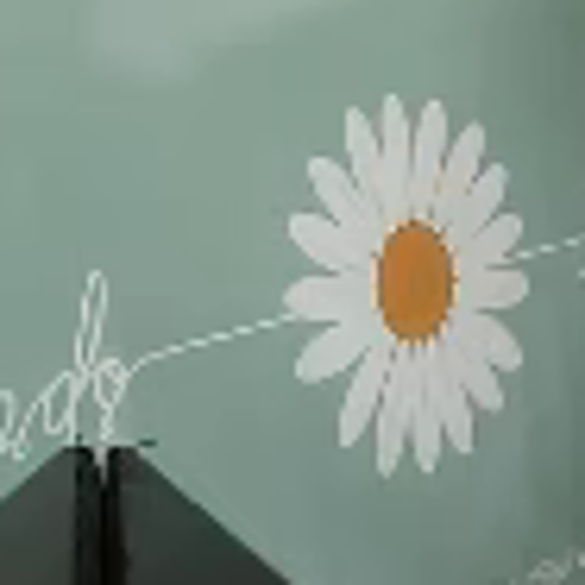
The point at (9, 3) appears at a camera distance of 37.6 centimeters.
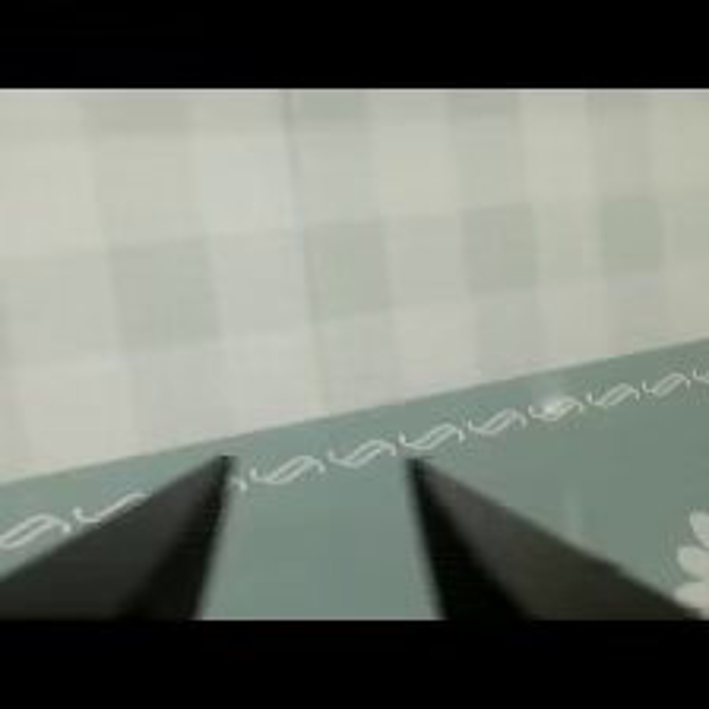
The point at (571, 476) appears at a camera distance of 37.2 centimeters.
